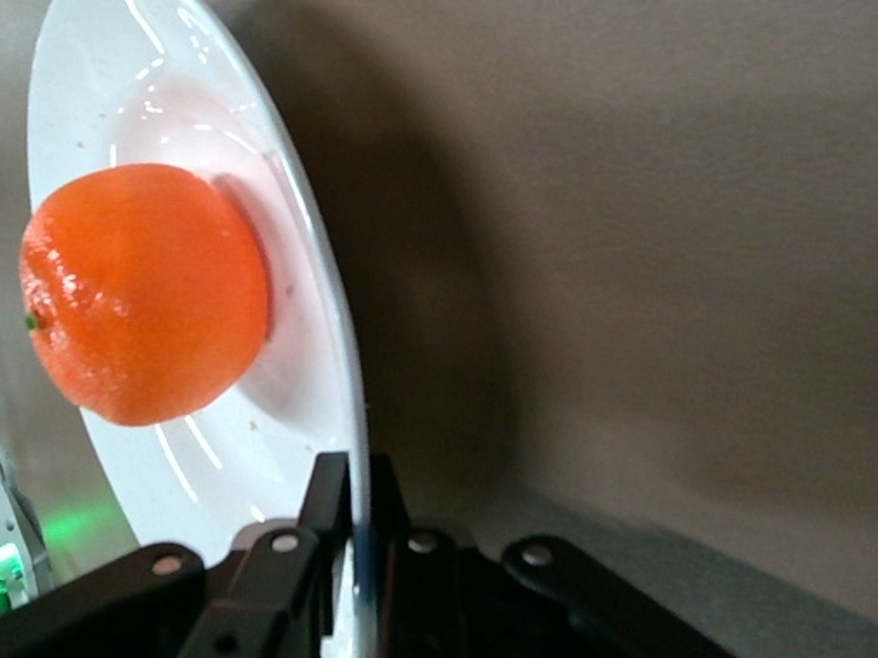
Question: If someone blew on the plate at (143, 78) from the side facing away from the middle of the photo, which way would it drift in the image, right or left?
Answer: Right

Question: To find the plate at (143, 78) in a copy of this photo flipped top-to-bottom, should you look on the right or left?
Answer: Left

